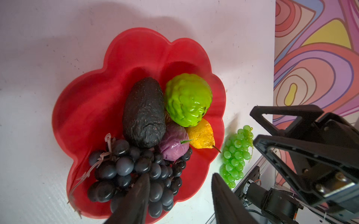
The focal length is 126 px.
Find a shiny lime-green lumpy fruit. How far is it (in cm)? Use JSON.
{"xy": [187, 100], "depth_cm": 17.2}
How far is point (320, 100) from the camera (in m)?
0.46
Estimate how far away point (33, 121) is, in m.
0.13
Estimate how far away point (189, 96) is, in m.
0.17
